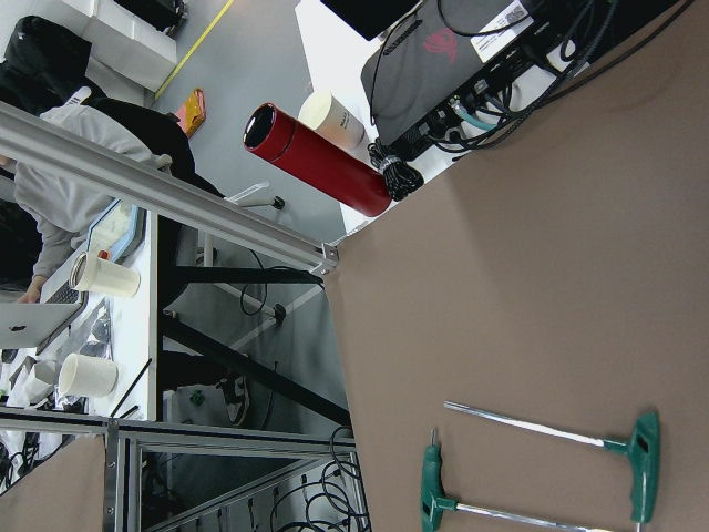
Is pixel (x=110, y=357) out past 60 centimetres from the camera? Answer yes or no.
yes
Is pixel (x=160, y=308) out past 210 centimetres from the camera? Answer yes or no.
no
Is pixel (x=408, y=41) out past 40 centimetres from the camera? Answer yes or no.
yes
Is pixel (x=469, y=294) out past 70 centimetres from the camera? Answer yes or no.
no
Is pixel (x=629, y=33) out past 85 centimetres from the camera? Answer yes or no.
no
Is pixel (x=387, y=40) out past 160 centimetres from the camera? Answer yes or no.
no
